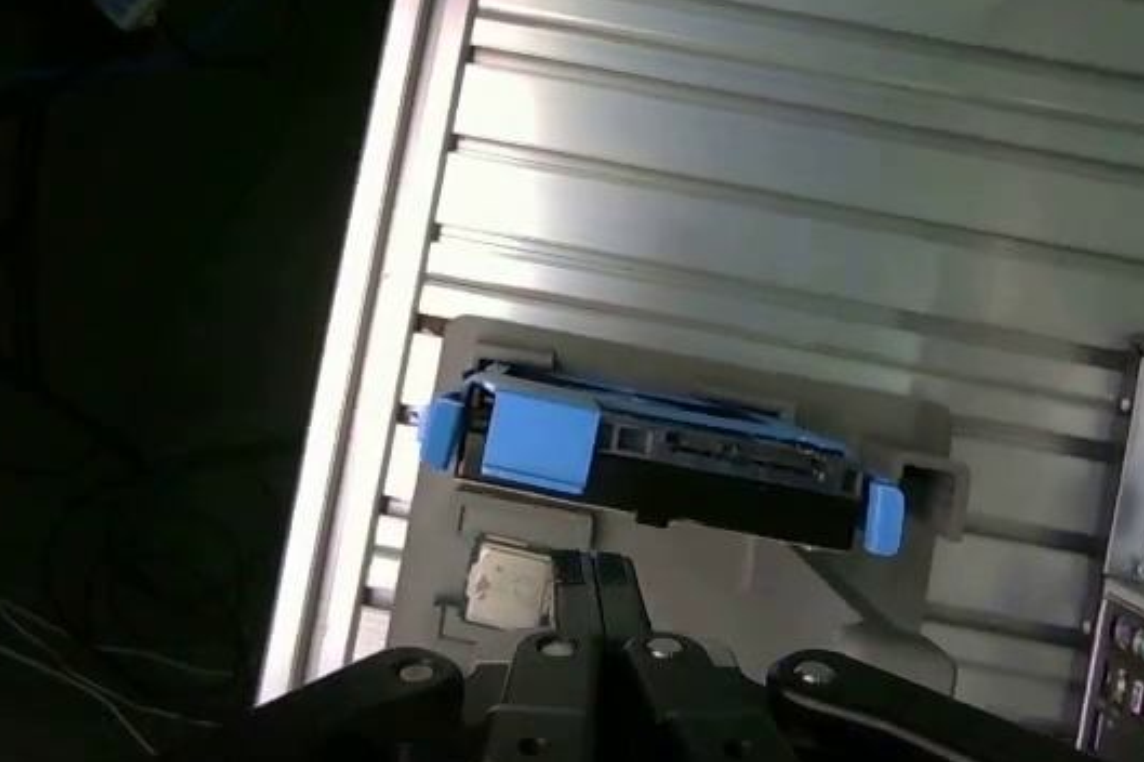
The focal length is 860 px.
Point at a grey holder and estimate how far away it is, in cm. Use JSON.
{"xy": [708, 373], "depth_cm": 36.1}
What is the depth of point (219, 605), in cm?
120.8
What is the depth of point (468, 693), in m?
0.107
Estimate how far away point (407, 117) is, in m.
0.380
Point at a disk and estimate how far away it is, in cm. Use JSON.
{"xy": [667, 457], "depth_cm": 21.2}
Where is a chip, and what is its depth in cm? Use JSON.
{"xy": [504, 585], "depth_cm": 34.4}
